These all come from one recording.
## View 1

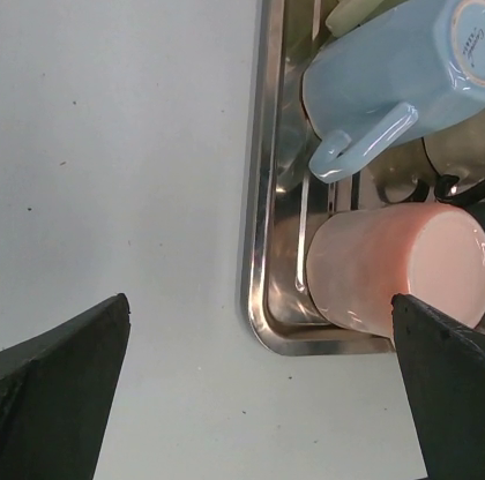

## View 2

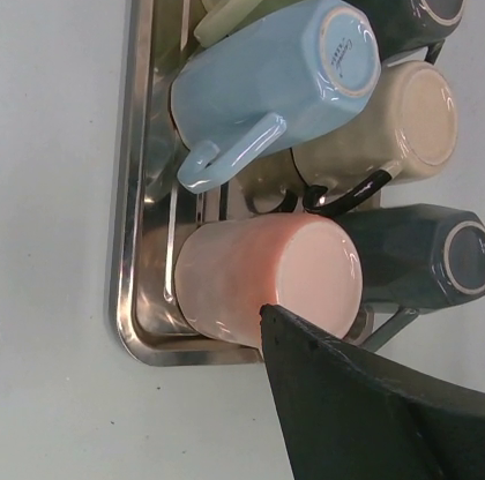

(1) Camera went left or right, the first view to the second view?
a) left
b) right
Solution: b) right
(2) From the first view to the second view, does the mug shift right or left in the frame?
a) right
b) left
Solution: b) left
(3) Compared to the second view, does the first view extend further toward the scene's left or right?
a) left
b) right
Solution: a) left
